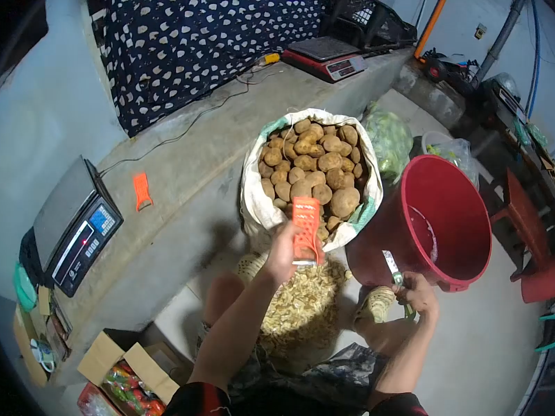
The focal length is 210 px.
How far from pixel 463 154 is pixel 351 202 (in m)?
1.274

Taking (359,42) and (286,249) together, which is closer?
(286,249)

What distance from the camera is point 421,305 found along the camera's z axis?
32.7 centimetres

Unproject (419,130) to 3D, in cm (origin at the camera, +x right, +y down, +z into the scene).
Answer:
(114.4, -64.0, 136.6)

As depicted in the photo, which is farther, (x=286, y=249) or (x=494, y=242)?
(x=494, y=242)

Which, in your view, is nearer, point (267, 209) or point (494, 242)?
point (267, 209)

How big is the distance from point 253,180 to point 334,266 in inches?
25.25

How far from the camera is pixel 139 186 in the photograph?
21.71 inches

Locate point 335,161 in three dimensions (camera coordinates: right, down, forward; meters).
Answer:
(0.156, -0.128, 0.554)

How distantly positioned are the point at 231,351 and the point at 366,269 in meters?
0.724

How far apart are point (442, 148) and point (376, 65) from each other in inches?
28.31

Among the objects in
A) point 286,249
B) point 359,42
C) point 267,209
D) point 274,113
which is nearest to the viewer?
point 286,249

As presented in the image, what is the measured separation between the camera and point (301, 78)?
32.65 inches

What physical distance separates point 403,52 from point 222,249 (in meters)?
2.121

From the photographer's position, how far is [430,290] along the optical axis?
1.099 feet

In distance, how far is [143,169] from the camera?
580 mm

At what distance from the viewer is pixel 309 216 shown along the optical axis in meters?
0.405

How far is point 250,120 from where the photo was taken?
2.224 feet

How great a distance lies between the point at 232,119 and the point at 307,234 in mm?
500

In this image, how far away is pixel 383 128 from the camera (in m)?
1.007

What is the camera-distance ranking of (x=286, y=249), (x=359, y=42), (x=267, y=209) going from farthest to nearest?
1. (x=359, y=42)
2. (x=267, y=209)
3. (x=286, y=249)

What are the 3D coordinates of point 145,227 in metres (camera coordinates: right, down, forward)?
(-0.364, 0.054, 0.501)

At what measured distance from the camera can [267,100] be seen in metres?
0.733
